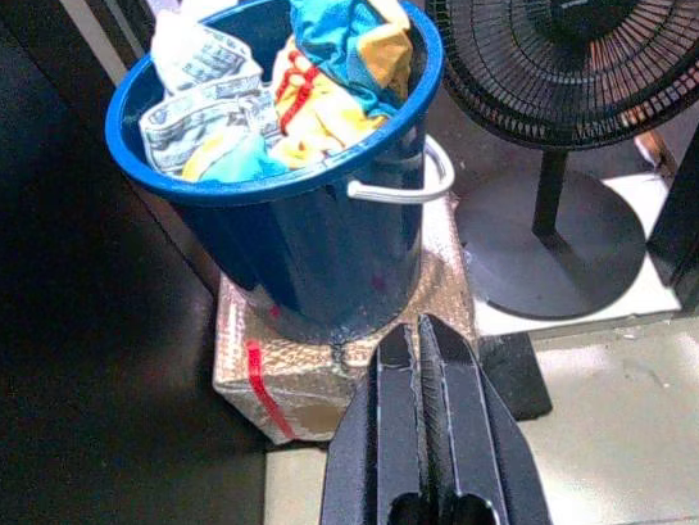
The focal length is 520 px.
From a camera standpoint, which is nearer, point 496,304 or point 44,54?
point 44,54

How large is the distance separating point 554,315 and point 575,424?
0.17 m

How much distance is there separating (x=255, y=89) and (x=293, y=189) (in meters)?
0.20

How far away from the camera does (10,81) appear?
43.3 centimetres

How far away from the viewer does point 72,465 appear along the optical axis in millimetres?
407

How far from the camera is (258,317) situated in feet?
2.27

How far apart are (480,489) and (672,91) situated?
2.242 feet

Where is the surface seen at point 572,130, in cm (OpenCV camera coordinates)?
(27.5, -16.2, 64.9)

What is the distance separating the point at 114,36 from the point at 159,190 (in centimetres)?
98.7

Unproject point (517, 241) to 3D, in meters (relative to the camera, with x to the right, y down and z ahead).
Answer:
(0.303, -0.037, 0.950)

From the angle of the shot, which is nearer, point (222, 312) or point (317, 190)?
point (317, 190)

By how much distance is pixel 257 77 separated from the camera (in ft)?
1.80

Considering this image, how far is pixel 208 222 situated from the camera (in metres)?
0.47

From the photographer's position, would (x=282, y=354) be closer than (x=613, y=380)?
Yes

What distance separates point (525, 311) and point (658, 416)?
25.3cm

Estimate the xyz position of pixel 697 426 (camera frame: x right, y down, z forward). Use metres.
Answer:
(0.529, 0.250, 0.792)

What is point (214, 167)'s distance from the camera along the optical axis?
0.47m

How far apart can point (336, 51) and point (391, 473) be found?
0.55 m

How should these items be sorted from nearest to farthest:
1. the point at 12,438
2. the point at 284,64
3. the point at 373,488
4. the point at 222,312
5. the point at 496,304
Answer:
the point at 373,488, the point at 12,438, the point at 284,64, the point at 222,312, the point at 496,304

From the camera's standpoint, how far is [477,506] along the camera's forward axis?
0.221ft

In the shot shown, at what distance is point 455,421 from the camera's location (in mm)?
78

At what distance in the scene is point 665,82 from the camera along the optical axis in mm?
605

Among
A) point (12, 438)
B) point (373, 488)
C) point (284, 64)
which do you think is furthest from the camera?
point (284, 64)
